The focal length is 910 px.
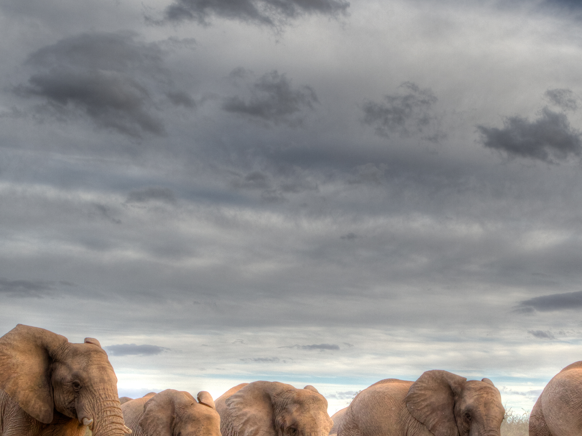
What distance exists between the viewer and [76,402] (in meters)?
14.6

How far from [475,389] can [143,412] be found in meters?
7.23

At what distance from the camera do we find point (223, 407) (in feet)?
68.2

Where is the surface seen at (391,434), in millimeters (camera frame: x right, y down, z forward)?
(1863, 4035, 16616)

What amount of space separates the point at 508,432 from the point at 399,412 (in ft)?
110

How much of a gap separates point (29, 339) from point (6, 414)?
1.29 m

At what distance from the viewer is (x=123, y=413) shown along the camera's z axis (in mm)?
21245

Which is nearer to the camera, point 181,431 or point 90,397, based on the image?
point 90,397

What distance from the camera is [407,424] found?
16541 mm

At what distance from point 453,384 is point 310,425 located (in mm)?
3334

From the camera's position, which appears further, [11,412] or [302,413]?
[302,413]

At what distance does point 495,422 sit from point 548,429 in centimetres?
179

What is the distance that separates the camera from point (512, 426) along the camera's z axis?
49398 millimetres

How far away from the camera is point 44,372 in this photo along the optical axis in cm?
1481

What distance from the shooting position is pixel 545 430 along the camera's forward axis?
16.8 meters

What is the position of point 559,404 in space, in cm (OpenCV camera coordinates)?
(501, 348, 1651)

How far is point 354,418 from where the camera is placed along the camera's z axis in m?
17.2

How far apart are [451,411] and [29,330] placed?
24.4 ft

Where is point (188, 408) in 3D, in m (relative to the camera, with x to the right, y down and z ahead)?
(-1.94, 3.64, 17.27)

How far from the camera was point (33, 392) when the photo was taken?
1456 centimetres
